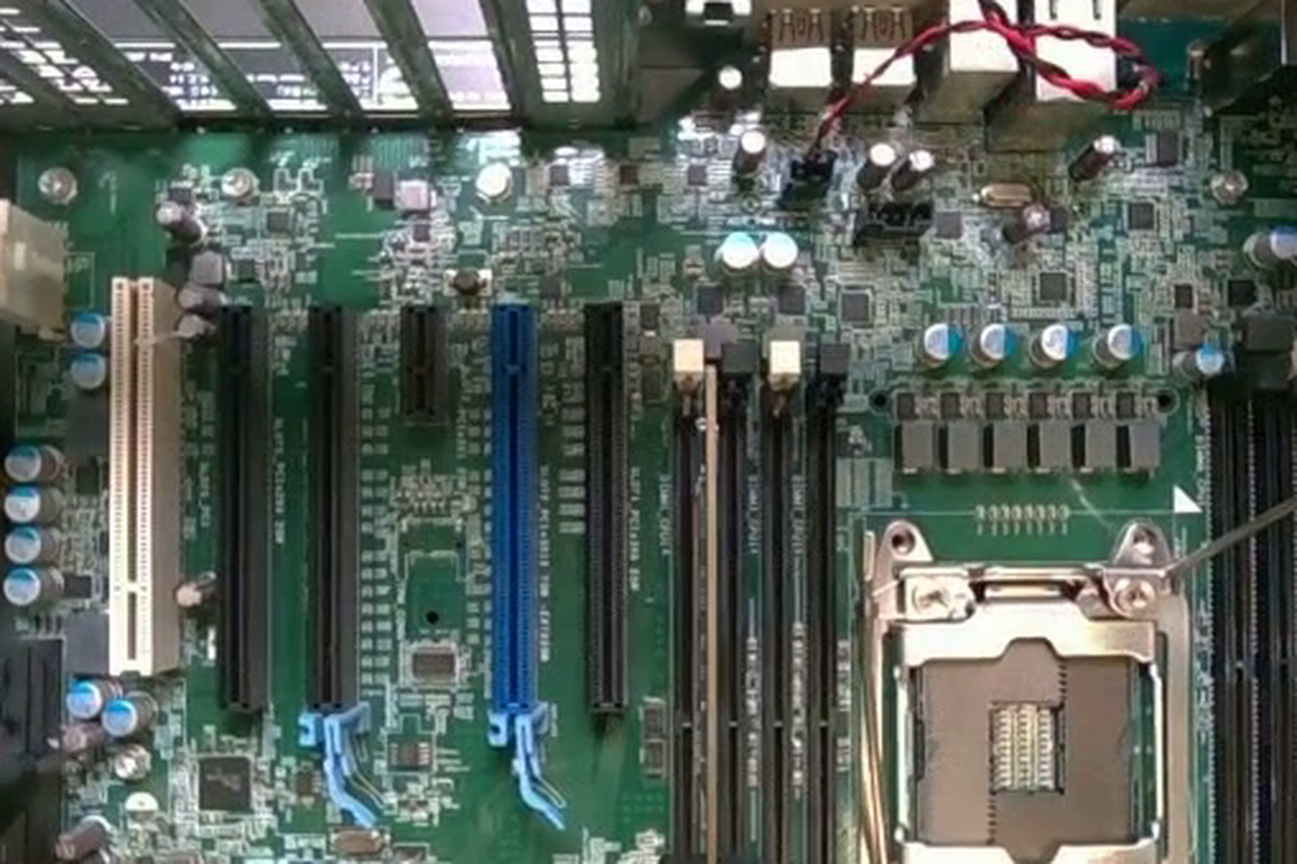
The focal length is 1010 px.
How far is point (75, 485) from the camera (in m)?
0.227
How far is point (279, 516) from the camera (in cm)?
22.9
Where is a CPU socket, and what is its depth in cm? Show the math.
Position in the image: (1028, 783)
Opposite edges: (862, 748), (1191, 742)
Size in pixels = sqrt((1191 - 862)^2 + (748 - 742)^2) = 329 px
Actual size: about 7.7 cm
Depth = focal length * actual size / size in pixels = 1010 * 7.7 / 329 = 23.6 cm
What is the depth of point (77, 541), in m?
0.228
